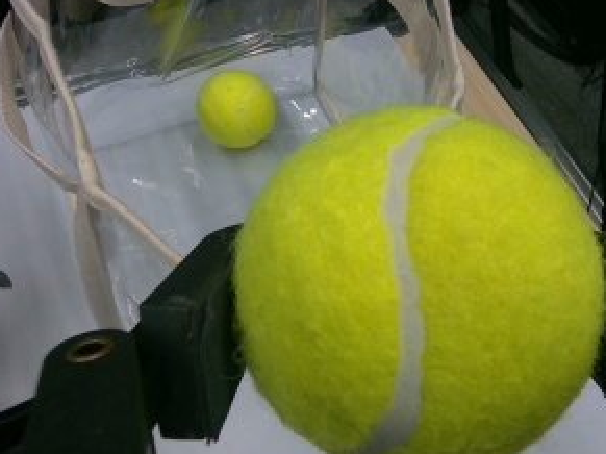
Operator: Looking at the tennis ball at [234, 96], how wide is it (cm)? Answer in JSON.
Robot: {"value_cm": 6.3}
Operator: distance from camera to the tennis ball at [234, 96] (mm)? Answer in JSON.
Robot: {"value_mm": 369}
